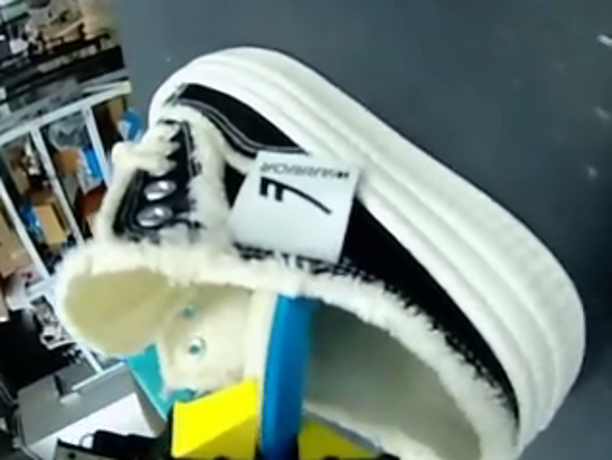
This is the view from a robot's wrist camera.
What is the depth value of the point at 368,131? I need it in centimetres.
I'd estimate 14cm.
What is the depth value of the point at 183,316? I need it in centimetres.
I'd estimate 17cm.
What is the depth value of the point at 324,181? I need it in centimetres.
I'd estimate 12cm.
